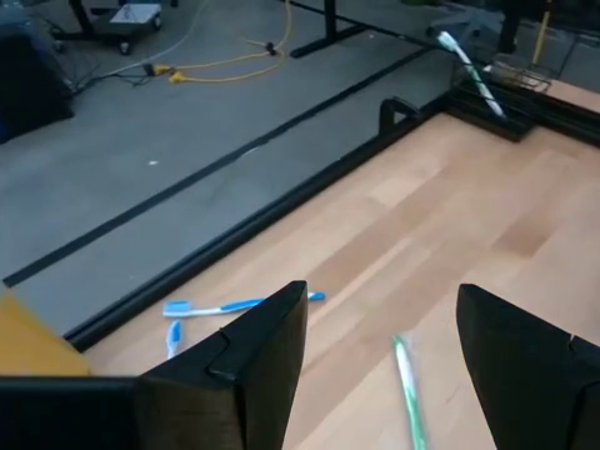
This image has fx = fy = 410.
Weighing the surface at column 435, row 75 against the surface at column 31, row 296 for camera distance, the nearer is the surface at column 31, row 296.
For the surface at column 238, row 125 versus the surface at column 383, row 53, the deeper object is the surface at column 383, row 53.
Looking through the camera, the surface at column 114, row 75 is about 2.94 m away.
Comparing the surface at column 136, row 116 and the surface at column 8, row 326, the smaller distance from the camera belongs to the surface at column 8, row 326.
